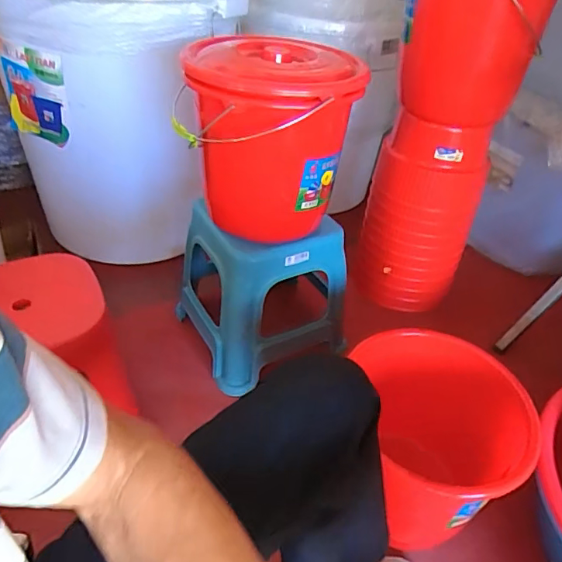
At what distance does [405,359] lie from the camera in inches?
35.24

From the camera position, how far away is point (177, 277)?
1.348m

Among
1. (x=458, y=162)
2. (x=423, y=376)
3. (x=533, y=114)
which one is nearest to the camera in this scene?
(x=423, y=376)

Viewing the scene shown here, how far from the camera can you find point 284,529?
1.594ft

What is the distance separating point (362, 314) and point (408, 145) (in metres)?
0.517

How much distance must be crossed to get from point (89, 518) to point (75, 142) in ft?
3.144

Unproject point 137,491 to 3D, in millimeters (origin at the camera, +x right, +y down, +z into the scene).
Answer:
(-94, 138, 326)

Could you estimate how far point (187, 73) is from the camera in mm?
769

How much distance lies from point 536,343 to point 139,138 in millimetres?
1060

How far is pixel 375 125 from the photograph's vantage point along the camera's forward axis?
1502mm

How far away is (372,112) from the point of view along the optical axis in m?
1.460

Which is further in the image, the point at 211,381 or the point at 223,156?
the point at 211,381

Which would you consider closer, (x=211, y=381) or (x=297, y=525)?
(x=297, y=525)

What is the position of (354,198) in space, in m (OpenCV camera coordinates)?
(0.260, -0.291, 1.704)

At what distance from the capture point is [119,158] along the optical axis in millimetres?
1116

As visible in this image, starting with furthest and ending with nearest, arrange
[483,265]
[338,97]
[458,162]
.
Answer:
1. [483,265]
2. [458,162]
3. [338,97]

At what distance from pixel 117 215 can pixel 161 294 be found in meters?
0.234

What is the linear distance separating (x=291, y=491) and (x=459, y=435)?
0.570 meters

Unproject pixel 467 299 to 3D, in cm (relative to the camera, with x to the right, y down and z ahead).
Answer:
(55.6, 5.4, 144.9)

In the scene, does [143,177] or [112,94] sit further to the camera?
[143,177]

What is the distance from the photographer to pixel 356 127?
60.12 inches

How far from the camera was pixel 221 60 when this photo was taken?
80.2 cm

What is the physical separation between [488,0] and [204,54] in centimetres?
55.1
